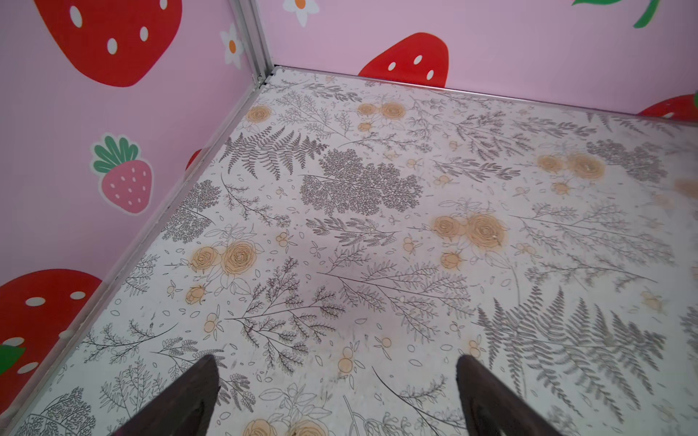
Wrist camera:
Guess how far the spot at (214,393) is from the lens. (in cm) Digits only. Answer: 8.9
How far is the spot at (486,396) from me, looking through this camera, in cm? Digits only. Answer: 7.4
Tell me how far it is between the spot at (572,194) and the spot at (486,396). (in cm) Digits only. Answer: 33.2
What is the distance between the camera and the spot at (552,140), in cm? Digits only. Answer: 33.4
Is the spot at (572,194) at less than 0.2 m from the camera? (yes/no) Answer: No.
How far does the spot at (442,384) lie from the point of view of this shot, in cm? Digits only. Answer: 20.9
